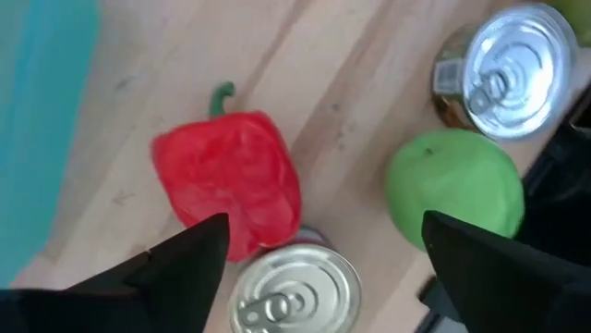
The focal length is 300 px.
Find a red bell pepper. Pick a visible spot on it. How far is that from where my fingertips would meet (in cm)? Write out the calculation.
Where the fingertips would meet: at (325, 222), depth: about 11.0 cm
Red bell pepper: at (231, 180), depth: about 13.9 cm
Ahead = object depth - fingertip depth = 13.9 - 11.0 = 2.9 cm
Right of the fingertips: about -4.1 cm
Down from the fingertips: about -1.4 cm
Total distance = sqrt(ahead^2 + right^2 + down^2) = sqrt(2.9^2 + (-4.1)^2 + (-1.4)^2) = 5.2 cm
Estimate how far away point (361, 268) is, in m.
0.239
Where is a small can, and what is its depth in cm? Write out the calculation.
Position in the image: (295, 291)
Opposite edges: (238, 280), (359, 280)
Apparent size = 359 - 238 = 121 px
Physical size: about 7.5 cm
Distance = focal length * physical size / apparent size = 300 * 7.5 / 121 = 18.6 cm
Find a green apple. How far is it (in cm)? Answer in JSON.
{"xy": [453, 189], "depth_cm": 16.2}
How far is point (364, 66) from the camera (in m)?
0.205
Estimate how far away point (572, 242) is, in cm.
26.6
